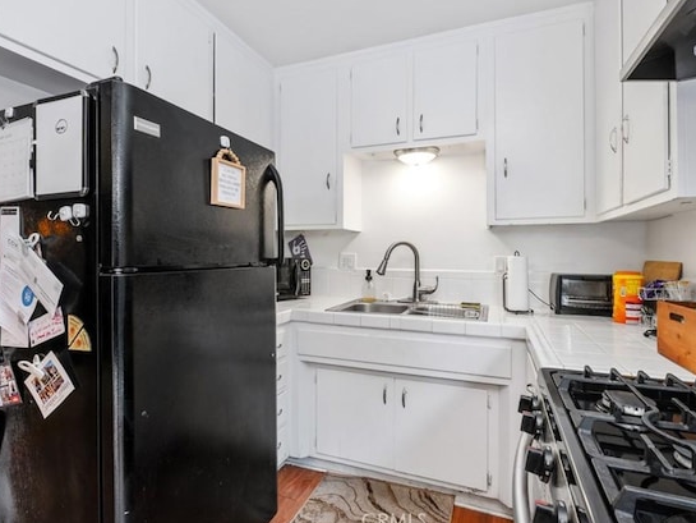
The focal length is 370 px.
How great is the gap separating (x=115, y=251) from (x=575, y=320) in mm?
1785

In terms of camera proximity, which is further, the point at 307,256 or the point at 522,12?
the point at 307,256

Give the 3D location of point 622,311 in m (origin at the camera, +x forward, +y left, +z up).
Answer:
(1.59, -1.18, -0.21)

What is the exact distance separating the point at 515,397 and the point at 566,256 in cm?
88

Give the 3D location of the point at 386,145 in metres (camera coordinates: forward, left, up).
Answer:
(2.04, -0.21, 0.64)

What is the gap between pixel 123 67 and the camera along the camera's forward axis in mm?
1371

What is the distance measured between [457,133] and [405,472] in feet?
5.47

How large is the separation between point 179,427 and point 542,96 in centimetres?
200

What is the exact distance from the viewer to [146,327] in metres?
0.91

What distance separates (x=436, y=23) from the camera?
6.06ft

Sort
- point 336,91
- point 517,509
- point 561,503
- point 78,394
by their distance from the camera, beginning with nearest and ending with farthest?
point 561,503 → point 517,509 → point 78,394 → point 336,91

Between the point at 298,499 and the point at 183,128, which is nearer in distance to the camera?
the point at 183,128

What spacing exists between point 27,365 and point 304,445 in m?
1.33

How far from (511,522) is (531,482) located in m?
0.91

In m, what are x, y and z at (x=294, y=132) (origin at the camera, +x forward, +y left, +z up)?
(2.25, 0.32, 0.78)

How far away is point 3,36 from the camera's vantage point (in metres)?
1.05

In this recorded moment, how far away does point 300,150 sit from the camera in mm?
2244

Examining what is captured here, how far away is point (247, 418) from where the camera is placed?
1.28 metres

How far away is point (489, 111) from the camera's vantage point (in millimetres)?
1847

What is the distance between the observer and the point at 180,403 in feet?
3.33

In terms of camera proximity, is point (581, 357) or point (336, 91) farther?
point (336, 91)

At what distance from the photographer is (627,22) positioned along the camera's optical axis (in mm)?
1193

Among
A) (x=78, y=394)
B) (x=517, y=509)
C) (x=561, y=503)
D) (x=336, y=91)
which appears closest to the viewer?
(x=561, y=503)
